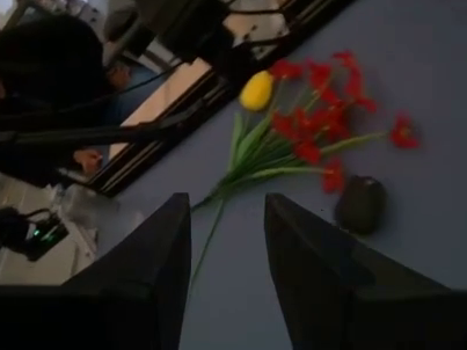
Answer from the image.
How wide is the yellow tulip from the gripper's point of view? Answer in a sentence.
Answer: I'd put it at 3.4 centimetres.
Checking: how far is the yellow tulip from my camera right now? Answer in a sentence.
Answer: It's 44.2 centimetres away.
